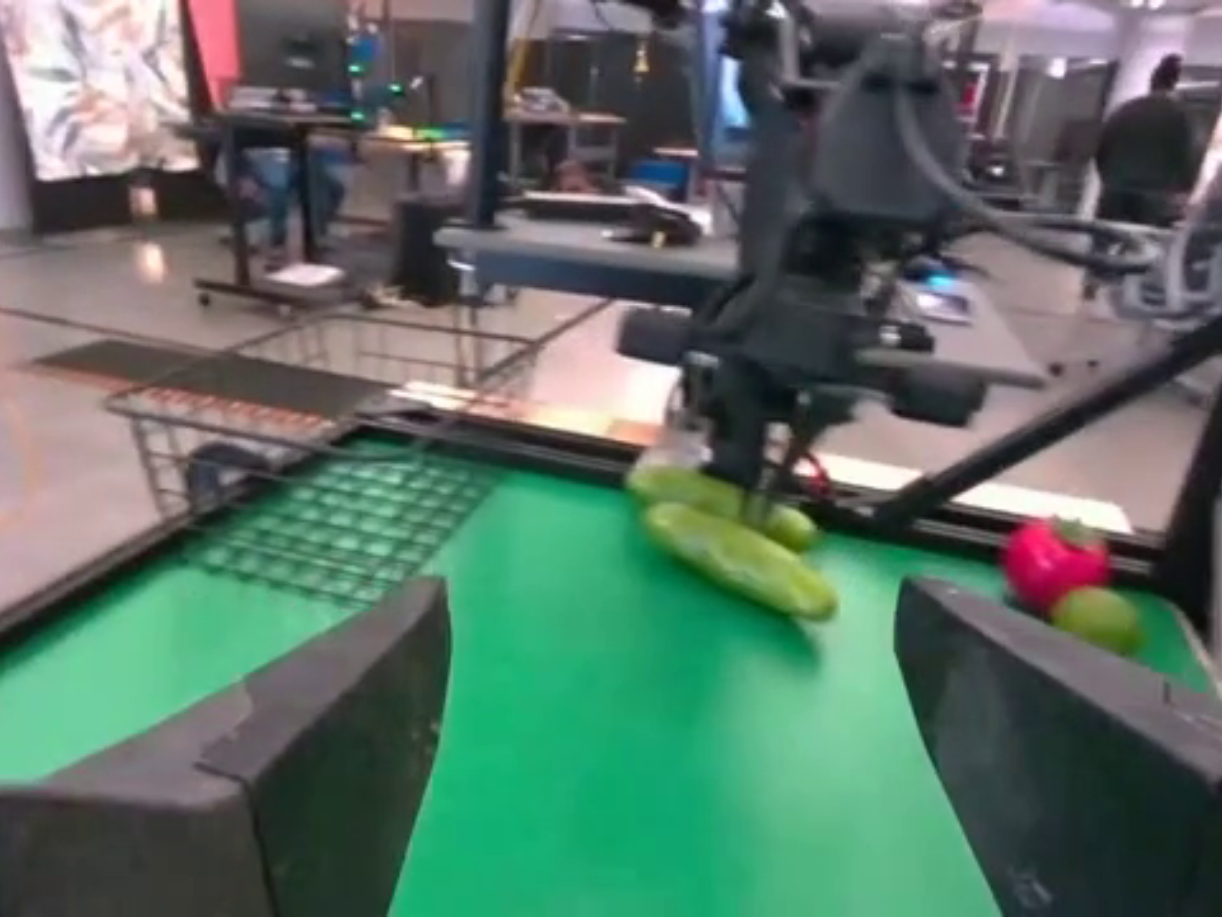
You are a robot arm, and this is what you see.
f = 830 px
- What are the camera-frame x, y, z coordinates of the cucumber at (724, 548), in m? The axes are x right, y down, z forward.
= (0.087, 0.059, 0.593)
